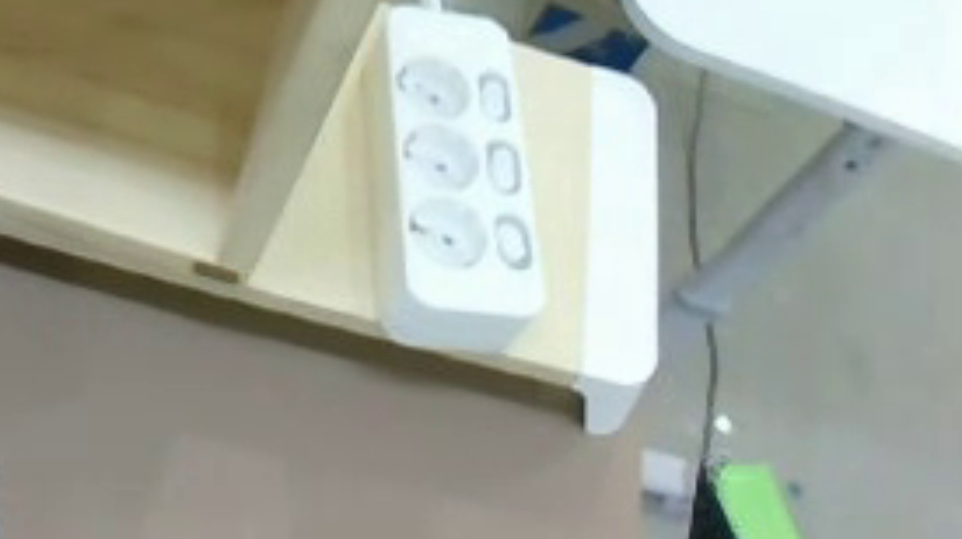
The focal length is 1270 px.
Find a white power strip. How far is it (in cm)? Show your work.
Pixel: (463, 176)
Edge pixels: (379, 178), (529, 178)
Size in pixels = 529 − 379 = 150 px
Actual size ≈ 7.3 cm
Depth = focal length × actual size ÷ size in pixels = 1270 × 7.3 ÷ 150 = 61.8 cm
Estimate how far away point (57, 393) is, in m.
0.579
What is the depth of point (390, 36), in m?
0.638
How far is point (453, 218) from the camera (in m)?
0.581
